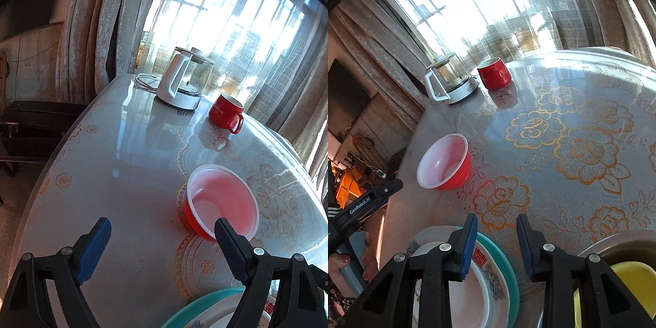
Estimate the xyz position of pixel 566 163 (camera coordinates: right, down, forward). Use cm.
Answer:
(11.3, -0.2, 21.6)

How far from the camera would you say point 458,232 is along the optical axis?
0.307ft

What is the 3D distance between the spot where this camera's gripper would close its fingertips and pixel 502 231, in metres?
0.09

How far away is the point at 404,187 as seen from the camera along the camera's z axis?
36.8 centimetres

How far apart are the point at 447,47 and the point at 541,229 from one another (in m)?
0.99

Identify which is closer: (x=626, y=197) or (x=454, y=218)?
(x=626, y=197)

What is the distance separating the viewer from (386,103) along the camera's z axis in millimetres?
1005

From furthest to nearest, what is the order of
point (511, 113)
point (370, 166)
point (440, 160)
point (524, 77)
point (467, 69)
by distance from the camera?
point (370, 166) > point (467, 69) > point (524, 77) > point (511, 113) > point (440, 160)

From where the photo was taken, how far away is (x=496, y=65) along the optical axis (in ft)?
1.25

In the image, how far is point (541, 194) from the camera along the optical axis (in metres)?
0.21

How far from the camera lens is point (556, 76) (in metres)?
0.37

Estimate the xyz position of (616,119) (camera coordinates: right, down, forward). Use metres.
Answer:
(0.235, -0.091, 0.214)

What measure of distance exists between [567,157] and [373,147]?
182.0cm

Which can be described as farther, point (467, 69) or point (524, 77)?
point (467, 69)

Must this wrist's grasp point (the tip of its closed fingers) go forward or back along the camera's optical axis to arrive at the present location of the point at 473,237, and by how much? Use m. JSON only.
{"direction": "back", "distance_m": 0.031}

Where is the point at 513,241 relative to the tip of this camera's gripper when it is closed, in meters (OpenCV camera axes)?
(0.023, 0.056, 0.058)

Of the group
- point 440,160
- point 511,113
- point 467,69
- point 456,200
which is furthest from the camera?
point 467,69

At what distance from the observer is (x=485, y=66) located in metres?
0.38

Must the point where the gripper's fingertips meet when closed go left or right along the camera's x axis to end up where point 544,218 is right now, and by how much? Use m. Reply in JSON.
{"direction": "right", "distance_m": 0.064}

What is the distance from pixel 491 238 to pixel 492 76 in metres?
0.41

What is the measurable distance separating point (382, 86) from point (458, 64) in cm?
74.0

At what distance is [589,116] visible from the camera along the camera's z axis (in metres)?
0.24

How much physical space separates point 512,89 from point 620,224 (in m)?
0.41

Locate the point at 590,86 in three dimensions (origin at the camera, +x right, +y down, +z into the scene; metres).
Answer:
(0.240, -0.198, 0.292)

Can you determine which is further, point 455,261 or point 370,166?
point 370,166

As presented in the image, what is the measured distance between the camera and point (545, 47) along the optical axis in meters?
0.66

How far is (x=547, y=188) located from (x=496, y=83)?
0.35 metres
